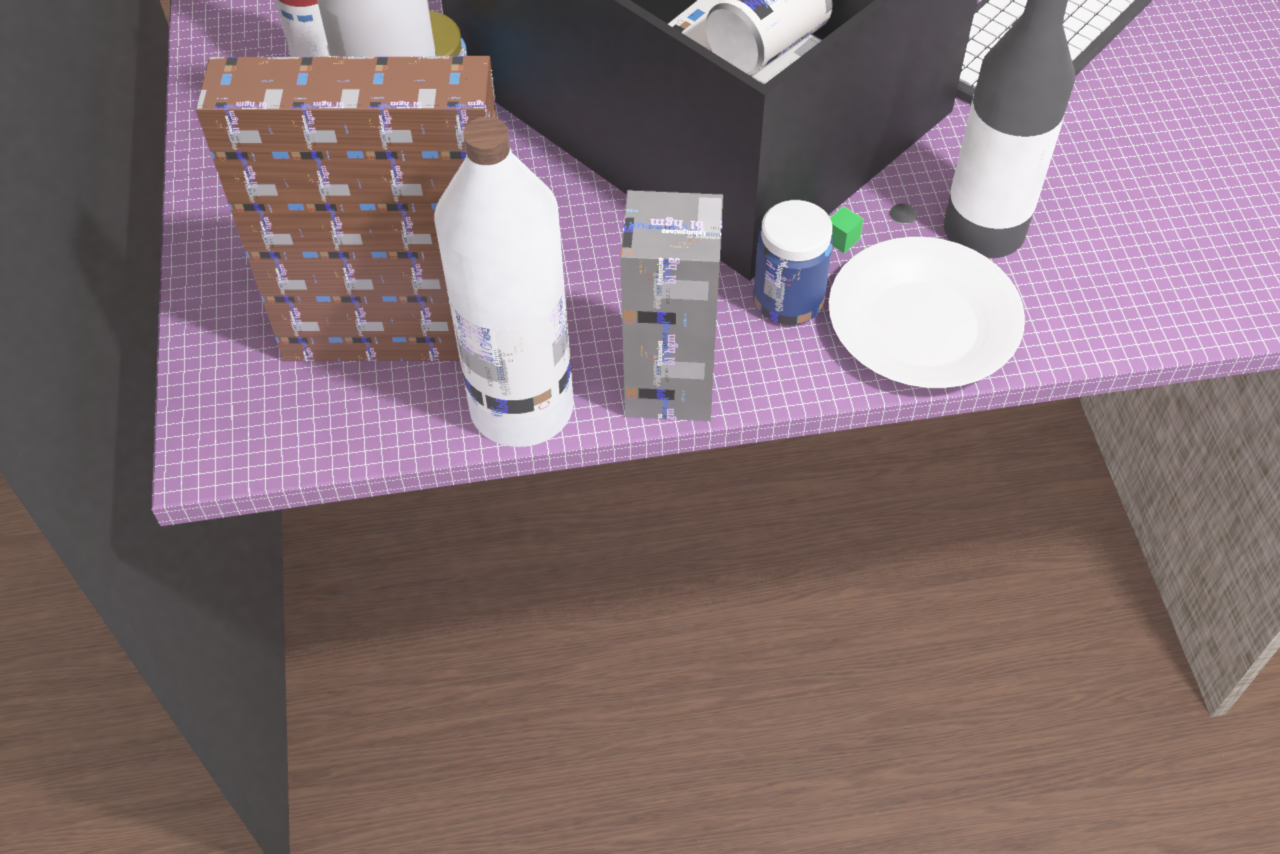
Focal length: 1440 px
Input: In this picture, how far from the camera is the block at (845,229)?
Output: approx. 4.2 ft
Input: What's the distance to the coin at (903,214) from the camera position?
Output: approx. 4.4 ft
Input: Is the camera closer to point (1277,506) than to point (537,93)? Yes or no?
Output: no
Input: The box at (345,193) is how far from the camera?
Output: approx. 3.5 ft
